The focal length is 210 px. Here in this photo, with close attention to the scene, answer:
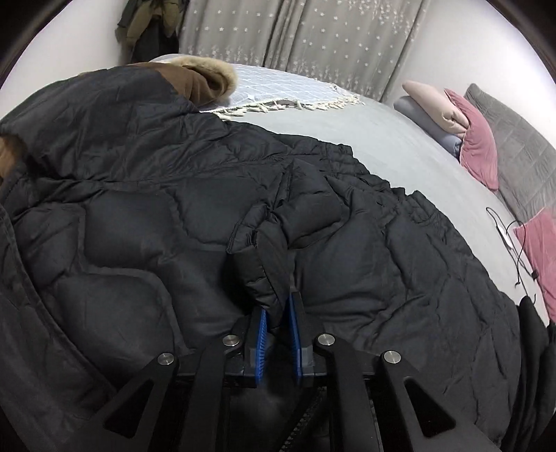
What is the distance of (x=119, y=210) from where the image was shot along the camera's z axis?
0.354 ft

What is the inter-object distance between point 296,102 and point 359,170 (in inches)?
10.92

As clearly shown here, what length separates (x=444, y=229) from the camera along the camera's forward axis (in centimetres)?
21.9

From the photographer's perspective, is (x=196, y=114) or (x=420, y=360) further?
(x=196, y=114)

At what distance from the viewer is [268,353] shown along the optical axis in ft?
0.31

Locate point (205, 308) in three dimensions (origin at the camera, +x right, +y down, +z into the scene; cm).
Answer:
(-3.5, 3.0, 9.7)

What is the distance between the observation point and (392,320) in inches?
4.51

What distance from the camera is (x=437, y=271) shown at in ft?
0.49

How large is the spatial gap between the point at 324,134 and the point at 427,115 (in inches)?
45.55

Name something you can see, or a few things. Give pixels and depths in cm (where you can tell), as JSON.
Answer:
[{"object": "jacket", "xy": [274, 250], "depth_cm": 10.6}, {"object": "black cable", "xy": [524, 232]}, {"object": "fringed white throw", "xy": [285, 94], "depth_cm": 43.7}]

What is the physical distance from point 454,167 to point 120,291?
1040mm

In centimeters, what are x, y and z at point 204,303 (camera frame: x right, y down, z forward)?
(-3.6, 2.8, 9.8)

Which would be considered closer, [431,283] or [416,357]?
[416,357]

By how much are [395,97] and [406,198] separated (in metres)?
2.27

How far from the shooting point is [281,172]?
18.1cm

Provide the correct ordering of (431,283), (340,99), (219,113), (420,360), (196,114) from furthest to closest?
(340,99) → (219,113) → (196,114) → (431,283) → (420,360)

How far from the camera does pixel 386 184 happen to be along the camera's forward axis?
253mm

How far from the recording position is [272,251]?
0.343 ft
